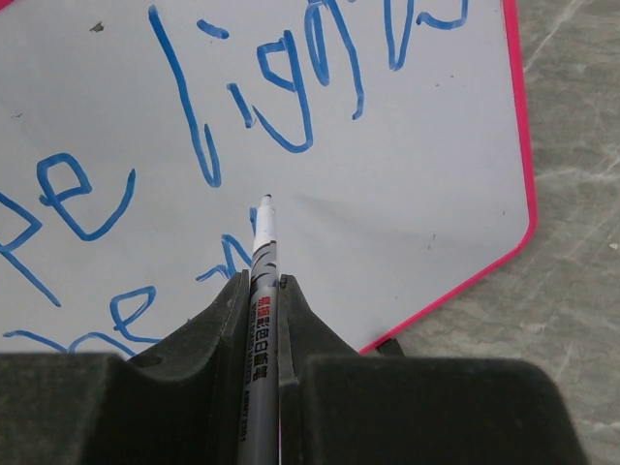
From where this photo was taken, how far away is the marker at (264, 247)?
1: 2.9 inches
2: 6.1 inches
3: 26.7 inches
4: 12.8 inches

2

Give me the range from the camera to the spot at pixel (613, 300).
1: 12.4 inches
2: 7.3 inches

1

Tell which is farther away: the spot at pixel (472, 162) or the spot at pixel (388, 51).
1: the spot at pixel (472, 162)
2: the spot at pixel (388, 51)

1

What is the depth value of the spot at pixel (29, 312)?
1: 2.5 inches
2: 1.5 inches
3: 7.4 inches
4: 4.3 inches

3

